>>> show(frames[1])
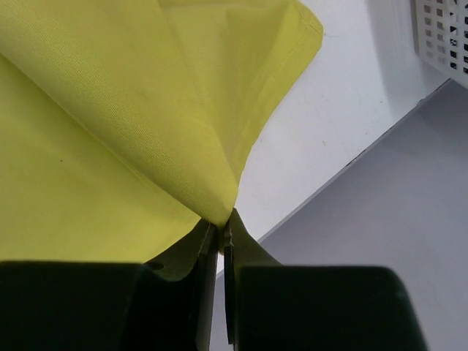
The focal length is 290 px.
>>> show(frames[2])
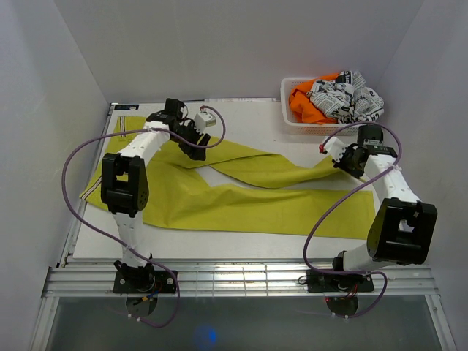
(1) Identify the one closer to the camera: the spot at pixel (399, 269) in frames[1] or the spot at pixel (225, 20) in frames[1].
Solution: the spot at pixel (225, 20) in frames[1]
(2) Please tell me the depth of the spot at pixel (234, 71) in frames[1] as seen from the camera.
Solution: roughly 8.1 inches
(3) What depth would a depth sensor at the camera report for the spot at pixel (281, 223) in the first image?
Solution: roughly 12.8 inches
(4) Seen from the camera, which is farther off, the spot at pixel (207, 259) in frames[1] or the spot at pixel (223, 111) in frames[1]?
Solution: the spot at pixel (223, 111) in frames[1]
